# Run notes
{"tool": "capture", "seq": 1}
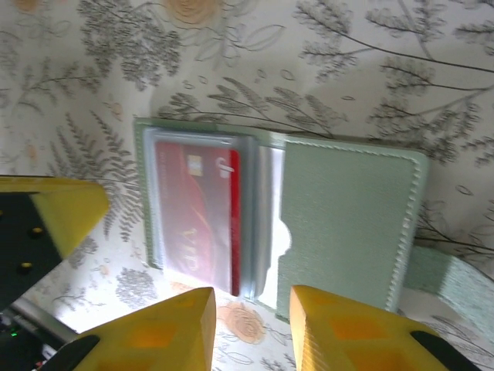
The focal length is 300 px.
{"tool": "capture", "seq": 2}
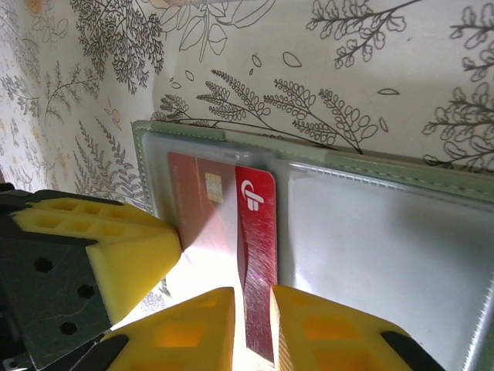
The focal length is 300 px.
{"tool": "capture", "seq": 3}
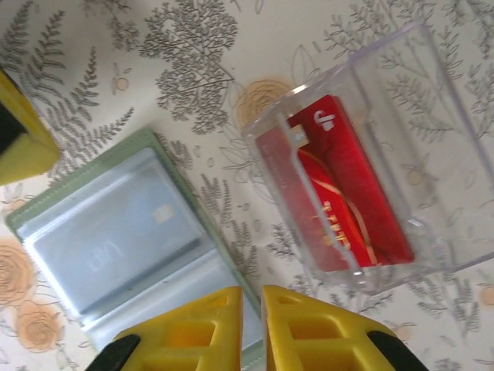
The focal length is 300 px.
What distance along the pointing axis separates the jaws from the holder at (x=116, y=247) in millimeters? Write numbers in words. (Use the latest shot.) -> seventy-six millimetres
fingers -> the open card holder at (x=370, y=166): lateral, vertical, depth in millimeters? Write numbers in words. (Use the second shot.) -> right: thirty-one millimetres, then up: forty-two millimetres, then forward: five millimetres
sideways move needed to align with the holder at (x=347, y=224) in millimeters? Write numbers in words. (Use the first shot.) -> right: forty-five millimetres
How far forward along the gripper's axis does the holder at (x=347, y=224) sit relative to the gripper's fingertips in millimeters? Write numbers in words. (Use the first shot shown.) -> fifty millimetres
